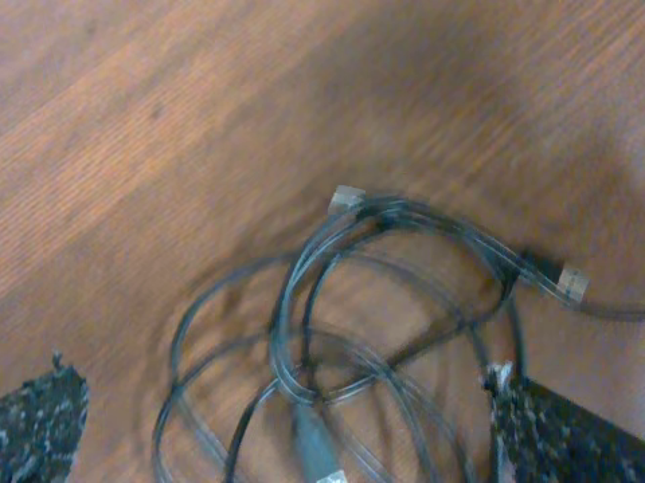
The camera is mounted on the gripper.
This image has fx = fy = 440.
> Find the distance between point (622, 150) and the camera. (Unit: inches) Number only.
8.4
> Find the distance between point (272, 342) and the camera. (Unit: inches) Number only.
7.5
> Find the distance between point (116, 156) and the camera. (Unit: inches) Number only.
7.7
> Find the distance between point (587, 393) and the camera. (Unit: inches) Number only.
7.8
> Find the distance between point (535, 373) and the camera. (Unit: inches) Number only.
7.8
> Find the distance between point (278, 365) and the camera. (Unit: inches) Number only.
7.5
